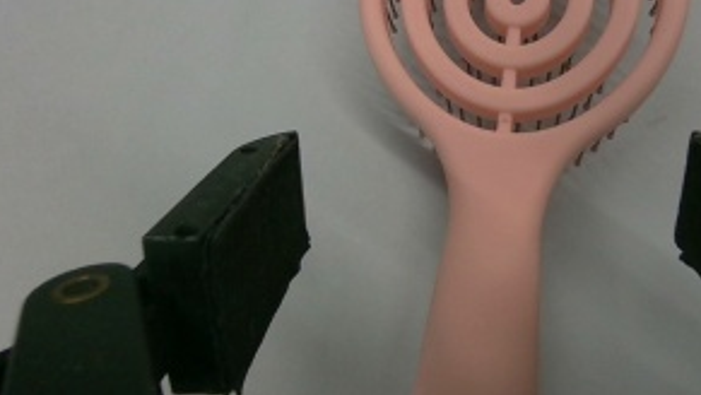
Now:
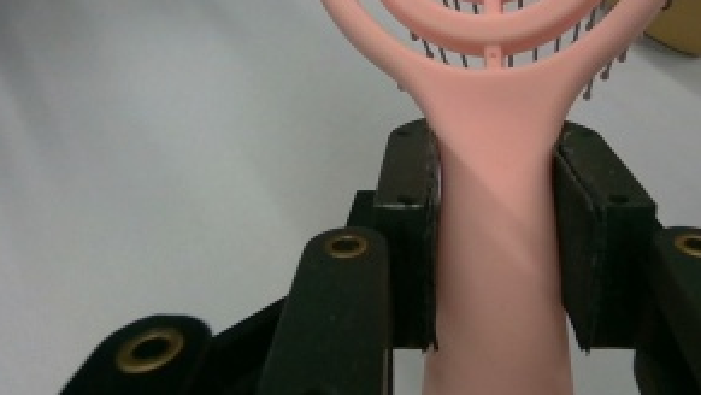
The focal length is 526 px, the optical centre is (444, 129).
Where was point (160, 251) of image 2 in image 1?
out of view
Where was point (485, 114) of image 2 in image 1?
moved
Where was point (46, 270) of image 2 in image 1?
out of view
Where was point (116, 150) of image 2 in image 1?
out of view
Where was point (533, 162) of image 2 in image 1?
moved
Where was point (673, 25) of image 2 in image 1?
out of view
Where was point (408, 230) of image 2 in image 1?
on the gripper
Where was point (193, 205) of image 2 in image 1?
out of view
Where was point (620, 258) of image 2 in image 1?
on the gripper
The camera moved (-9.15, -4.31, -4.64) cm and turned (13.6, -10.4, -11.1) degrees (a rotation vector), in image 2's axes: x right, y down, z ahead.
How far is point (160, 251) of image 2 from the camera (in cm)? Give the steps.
Match in image 1: out of view, so can't triangulate
Estimated depth ≈ 21.5 cm
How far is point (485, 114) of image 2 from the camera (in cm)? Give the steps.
Match in image 1: it moved, so can't triangulate
Estimated depth ≈ 7.8 cm
